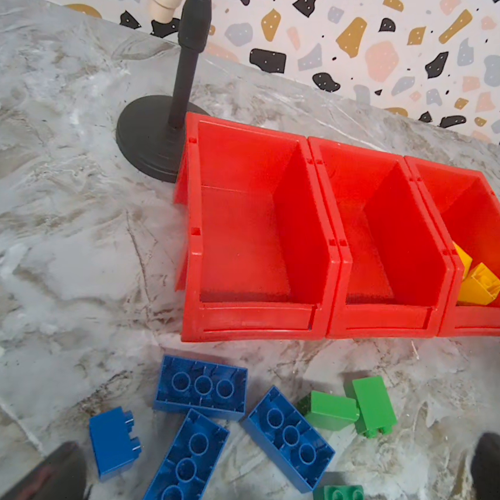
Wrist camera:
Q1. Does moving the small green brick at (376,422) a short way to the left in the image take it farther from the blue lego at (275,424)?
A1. No

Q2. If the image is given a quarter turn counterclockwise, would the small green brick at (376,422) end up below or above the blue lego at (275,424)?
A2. Above

